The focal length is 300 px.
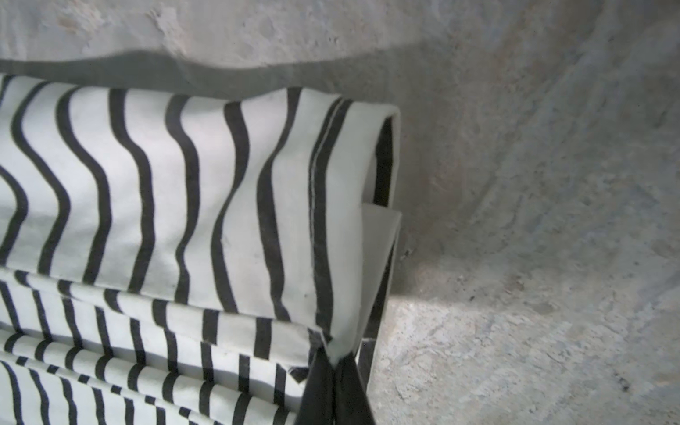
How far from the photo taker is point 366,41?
8.6cm

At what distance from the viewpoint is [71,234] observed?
0.110 m

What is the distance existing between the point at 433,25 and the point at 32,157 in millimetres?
143

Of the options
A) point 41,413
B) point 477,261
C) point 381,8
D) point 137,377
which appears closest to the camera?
point 381,8

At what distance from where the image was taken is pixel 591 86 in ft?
0.273

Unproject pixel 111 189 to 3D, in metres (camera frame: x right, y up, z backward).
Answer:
(-0.083, 0.008, -0.102)

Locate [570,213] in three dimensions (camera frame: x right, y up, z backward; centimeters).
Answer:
(7.1, 0.0, -9.6)

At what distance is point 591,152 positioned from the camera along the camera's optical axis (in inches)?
3.51

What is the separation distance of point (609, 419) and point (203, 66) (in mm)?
189

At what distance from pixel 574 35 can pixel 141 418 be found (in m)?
0.224

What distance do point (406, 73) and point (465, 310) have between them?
0.080 m

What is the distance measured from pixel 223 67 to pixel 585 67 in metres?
0.106

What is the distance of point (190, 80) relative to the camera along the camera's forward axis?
95 millimetres

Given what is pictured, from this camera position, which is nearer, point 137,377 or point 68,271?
point 68,271

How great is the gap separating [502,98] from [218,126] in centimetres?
8.5

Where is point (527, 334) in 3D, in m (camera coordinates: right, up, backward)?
(0.067, -0.041, -0.113)

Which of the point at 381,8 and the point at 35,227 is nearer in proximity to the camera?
the point at 381,8

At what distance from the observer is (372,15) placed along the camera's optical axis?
0.083m

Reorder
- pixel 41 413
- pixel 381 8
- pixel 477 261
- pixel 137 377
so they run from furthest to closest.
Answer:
1. pixel 41 413
2. pixel 137 377
3. pixel 477 261
4. pixel 381 8

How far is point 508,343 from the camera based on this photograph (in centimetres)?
11.5

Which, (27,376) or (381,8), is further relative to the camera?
(27,376)

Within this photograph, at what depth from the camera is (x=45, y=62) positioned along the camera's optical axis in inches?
3.89

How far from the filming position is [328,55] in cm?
8.8
